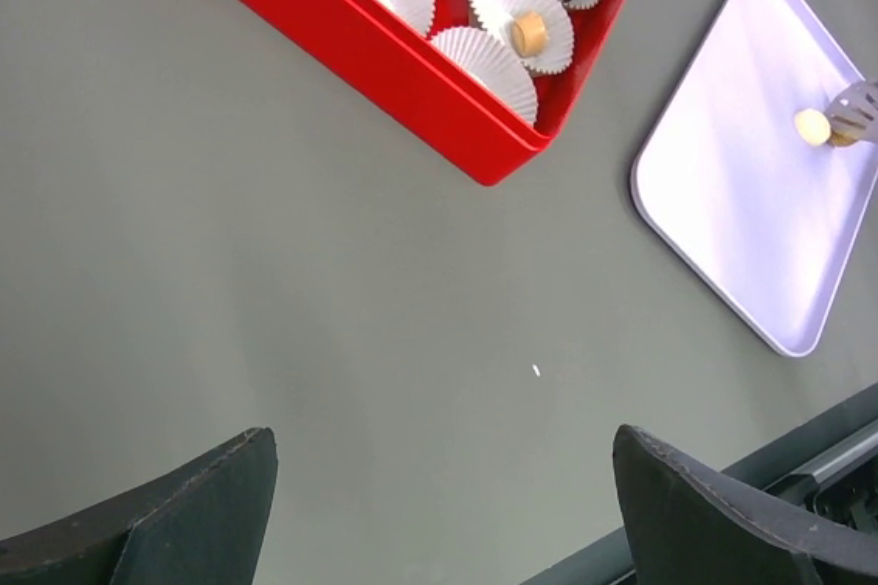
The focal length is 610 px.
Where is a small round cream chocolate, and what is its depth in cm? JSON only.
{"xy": [812, 123], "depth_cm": 53.6}
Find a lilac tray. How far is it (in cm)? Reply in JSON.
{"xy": [760, 208], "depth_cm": 50.0}
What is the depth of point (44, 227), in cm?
27.8
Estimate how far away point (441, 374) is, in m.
0.358
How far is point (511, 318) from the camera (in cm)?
38.3
